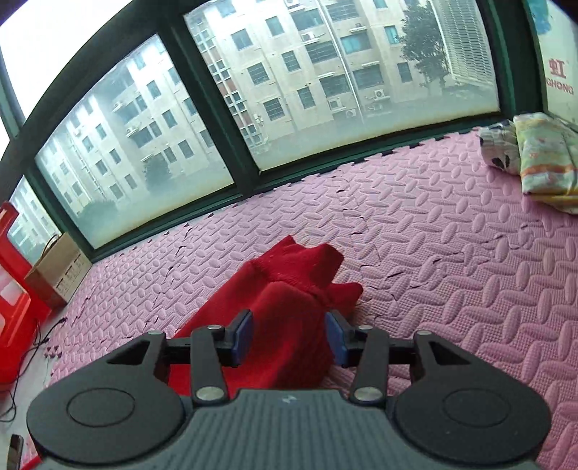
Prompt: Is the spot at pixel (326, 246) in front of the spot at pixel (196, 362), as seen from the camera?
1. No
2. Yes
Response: 1.

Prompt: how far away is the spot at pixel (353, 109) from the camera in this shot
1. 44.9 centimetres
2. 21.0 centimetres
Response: 1.

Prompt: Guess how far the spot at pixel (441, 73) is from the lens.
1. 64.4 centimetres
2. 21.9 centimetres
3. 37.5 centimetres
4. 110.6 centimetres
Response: 3.

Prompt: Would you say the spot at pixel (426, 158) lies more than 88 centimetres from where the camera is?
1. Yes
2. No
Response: 2.

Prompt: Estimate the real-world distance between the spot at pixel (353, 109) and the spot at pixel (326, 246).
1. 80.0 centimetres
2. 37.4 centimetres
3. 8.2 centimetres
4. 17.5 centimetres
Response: 2.

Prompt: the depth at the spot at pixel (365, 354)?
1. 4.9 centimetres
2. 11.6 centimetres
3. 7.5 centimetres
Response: 3.

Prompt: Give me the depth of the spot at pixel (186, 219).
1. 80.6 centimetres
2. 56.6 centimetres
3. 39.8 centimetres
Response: 2.

